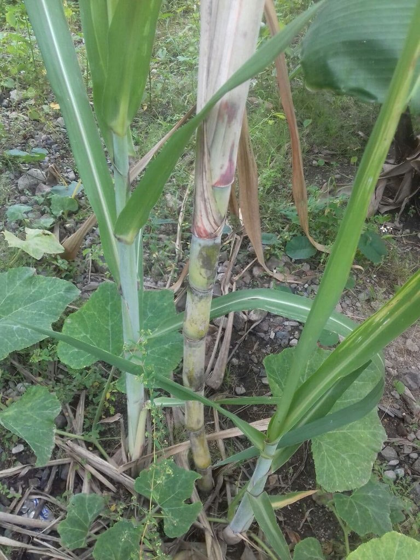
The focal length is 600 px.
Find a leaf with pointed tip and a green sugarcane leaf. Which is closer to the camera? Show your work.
Leaf with pointed tip: at (170, 494), depth ≈ 96.9 cm
Green sugarcane leaf: at (334, 419), depth ≈ 76.6 cm
Depths: 76.6 < 96.9
Closer: green sugarcane leaf
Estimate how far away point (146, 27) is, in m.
0.646
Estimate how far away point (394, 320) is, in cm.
64.8
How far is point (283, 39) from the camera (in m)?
0.565
